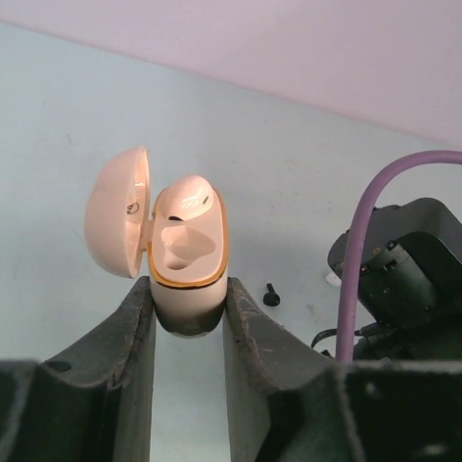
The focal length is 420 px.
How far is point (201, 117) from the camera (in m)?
0.646
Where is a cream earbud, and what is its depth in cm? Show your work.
Location: (190, 193)
Edges: (161, 211), (211, 186)
Size in pixels = √((211 - 161)² + (211 - 186)²) = 56 px
Actual size ≈ 1.7 cm
Depth = focal length × actual size / size in pixels = 420 × 1.7 / 56 = 12.8 cm
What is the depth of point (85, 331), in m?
0.381
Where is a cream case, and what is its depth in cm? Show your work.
Location: (181, 237)
Edges: (101, 172), (225, 293)
Size in pixels = √((225 - 101)² + (293 - 172)²) = 173 px
Actual size ≈ 4.9 cm
Depth = focal length × actual size / size in pixels = 420 × 4.9 / 173 = 11.9 cm
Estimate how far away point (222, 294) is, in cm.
11.9
